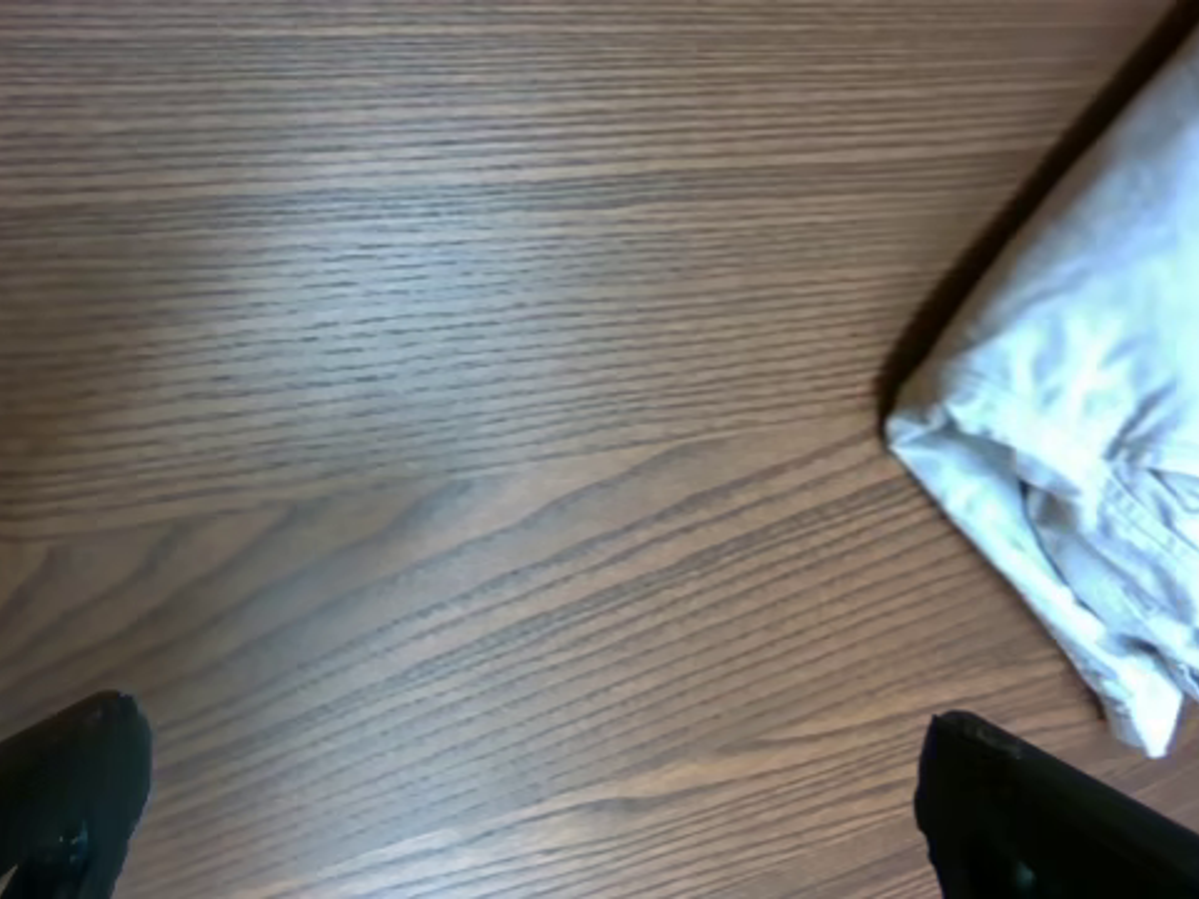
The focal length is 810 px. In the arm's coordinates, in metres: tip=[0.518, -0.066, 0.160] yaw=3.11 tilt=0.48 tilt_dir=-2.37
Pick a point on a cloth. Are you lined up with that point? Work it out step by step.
Cloth: at (1112, 425)
Spot straight below the gripper: (351, 502)
Offset right in the picture ≈ 0.281 m
Offset up in the picture ≈ 0.023 m
Picture right, in the arm's axes = (cos(yaw), sin(yaw)) = (cos(3.11), sin(3.11)) = (-1.000, 0.032)
Picture up, in the arm's axes = (-sin(yaw), cos(yaw)) = (-0.032, -1.000)
Move = offset right · picture right + offset up · picture up = 0.281 · (-1.000, 0.032) + 0.023 · (-0.032, -1.000) = (-0.282, -0.014) m
Target = tip + move = (0.518, -0.066) + (-0.282, -0.014) = (0.236, -0.080) m
Length of the move = √((-0.282)² + (-0.014)²) = 0.282 m
Lined up (within 0.02 m)? 0.282 ≥ 0.02, so no
